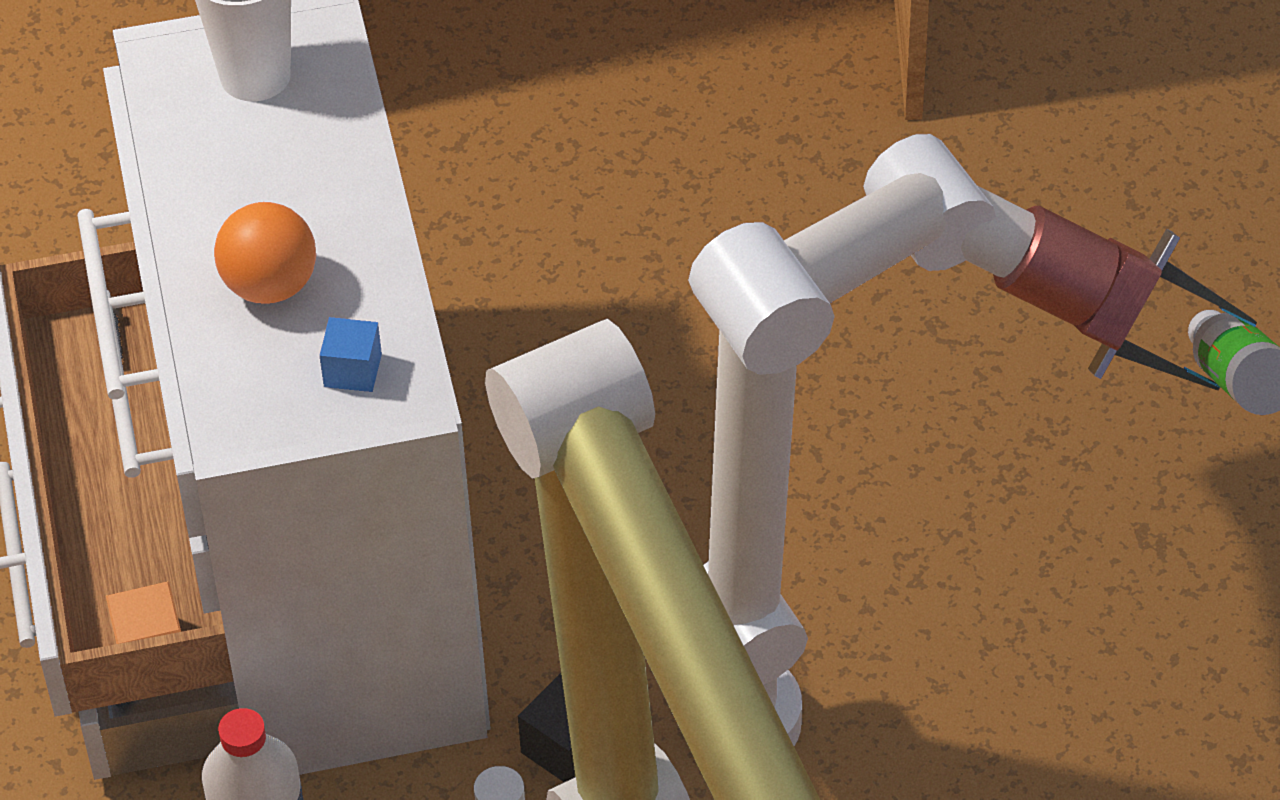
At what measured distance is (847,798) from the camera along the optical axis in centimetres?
261.8

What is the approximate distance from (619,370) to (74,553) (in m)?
0.650

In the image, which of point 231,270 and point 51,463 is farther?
point 51,463

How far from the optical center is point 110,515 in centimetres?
266.1

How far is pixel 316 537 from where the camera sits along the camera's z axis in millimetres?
2433

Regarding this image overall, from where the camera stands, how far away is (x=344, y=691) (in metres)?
2.574

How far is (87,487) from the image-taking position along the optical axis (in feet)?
8.784

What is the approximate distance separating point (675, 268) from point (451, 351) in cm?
19.2

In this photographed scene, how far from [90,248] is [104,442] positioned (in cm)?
21.0

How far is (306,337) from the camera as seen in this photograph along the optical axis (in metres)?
2.432

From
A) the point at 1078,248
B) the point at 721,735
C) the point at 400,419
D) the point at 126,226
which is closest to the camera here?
the point at 721,735

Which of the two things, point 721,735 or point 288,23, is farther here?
point 288,23

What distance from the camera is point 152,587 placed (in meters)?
2.566

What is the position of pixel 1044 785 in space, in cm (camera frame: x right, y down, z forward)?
(28.5, 27.2, 262.1)

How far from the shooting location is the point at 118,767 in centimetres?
262.2

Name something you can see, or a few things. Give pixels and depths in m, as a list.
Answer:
- cube (350, 354): 2.380 m
- bottle (1238, 360): 2.558 m

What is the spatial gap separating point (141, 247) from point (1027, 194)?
79.8 centimetres

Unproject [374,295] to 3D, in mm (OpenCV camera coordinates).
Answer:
(-175, -69, 2453)
